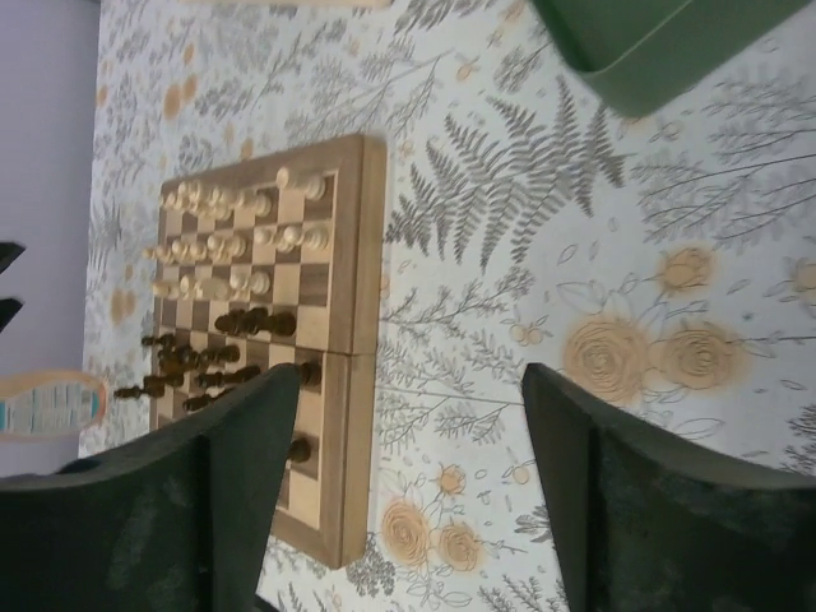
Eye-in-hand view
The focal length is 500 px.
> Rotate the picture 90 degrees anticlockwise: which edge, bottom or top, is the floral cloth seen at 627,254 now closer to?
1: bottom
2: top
2
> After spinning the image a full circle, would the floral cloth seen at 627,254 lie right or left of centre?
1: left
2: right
2
